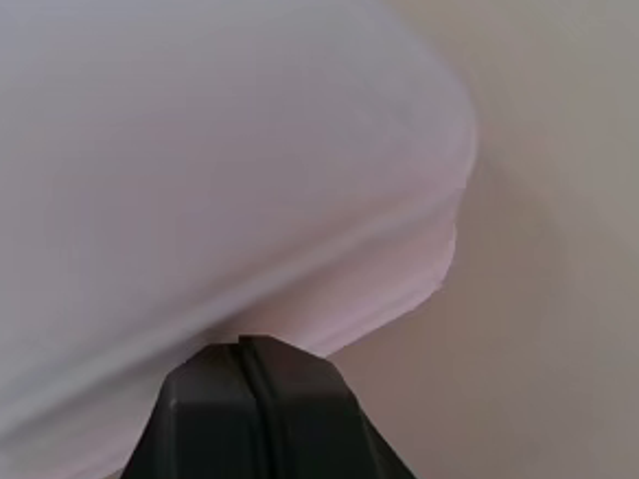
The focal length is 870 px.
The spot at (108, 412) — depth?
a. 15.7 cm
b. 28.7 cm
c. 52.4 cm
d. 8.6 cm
d

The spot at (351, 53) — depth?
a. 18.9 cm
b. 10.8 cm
b

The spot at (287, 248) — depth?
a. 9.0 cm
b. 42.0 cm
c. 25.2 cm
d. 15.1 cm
a

